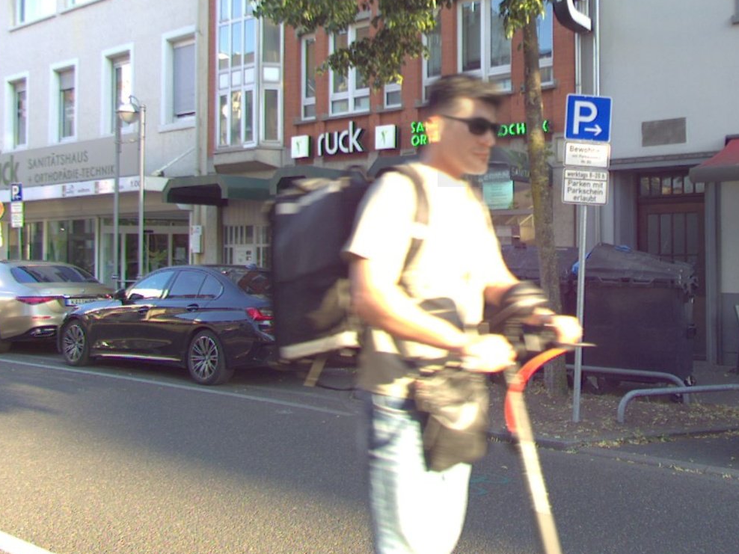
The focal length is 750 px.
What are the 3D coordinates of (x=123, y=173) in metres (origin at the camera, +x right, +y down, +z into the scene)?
(-5.11, -2.16, 16.58)

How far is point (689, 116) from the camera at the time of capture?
9.72 meters

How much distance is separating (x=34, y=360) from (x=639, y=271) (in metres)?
9.21

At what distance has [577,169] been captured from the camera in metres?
6.47

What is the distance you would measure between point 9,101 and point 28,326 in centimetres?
1261

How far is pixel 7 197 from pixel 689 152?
16453mm

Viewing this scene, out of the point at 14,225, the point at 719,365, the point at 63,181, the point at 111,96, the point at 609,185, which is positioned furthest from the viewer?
the point at 14,225

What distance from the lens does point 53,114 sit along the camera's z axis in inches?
826

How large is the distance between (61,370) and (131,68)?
32.3 feet

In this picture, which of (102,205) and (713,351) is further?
(102,205)

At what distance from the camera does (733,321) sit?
945 cm

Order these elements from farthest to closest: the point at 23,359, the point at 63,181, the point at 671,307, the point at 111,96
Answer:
1. the point at 111,96
2. the point at 63,181
3. the point at 23,359
4. the point at 671,307

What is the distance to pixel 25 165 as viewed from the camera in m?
19.3

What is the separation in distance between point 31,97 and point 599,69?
661 inches

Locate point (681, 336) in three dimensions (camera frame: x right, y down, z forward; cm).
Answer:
(323, 61, 740)

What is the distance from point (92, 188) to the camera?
1726cm

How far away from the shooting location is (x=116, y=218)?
19.4 metres

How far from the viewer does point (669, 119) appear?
996cm

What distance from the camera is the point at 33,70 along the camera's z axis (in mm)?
21572

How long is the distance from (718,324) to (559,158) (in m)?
4.50

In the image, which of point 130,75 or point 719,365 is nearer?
point 719,365

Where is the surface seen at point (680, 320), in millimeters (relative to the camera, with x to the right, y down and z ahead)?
(3201, 438, 7334)
